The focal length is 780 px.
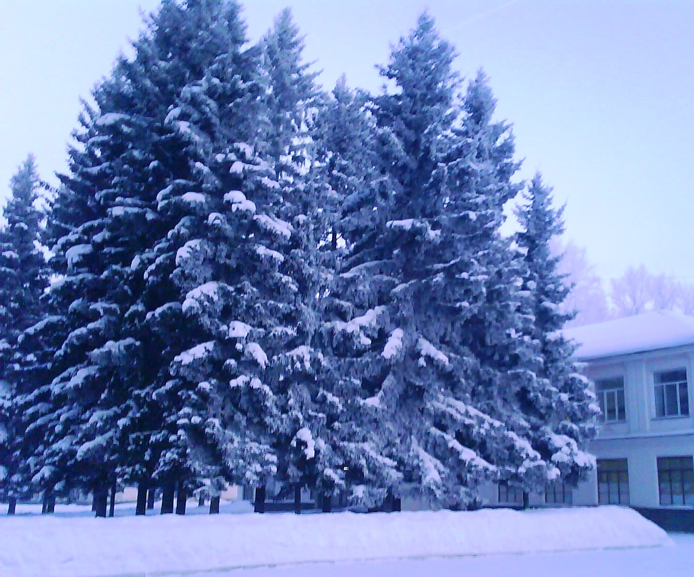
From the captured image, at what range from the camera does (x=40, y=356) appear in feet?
83.1

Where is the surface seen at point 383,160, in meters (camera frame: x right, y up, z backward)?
(1.10, 3.93, -23.86)

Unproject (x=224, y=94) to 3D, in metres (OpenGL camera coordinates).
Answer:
(-3.23, 5.11, -20.53)

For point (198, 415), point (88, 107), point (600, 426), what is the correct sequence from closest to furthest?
point (198, 415) → point (88, 107) → point (600, 426)

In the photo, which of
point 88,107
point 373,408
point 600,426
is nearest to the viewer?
point 373,408

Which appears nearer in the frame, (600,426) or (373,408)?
(373,408)

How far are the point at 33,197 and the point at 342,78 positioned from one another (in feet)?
45.1

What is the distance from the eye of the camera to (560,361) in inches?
1105

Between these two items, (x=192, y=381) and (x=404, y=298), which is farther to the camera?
(x=404, y=298)

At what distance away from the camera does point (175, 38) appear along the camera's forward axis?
2152 cm

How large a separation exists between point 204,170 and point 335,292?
18.7 ft

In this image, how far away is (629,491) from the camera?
1246 inches

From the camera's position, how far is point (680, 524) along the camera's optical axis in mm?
29047

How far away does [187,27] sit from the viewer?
843 inches

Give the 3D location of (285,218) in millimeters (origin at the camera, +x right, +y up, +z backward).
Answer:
(-1671, 1904, -21172)

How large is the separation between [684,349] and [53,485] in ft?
76.4

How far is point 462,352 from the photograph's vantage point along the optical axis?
23000mm

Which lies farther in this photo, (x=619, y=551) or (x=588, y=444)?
(x=588, y=444)

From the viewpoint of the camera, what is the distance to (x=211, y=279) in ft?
62.7

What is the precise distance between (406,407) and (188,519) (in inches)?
332

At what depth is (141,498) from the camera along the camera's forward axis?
2081 centimetres

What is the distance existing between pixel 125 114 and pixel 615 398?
2352 centimetres

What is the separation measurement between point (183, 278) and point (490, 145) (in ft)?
48.4
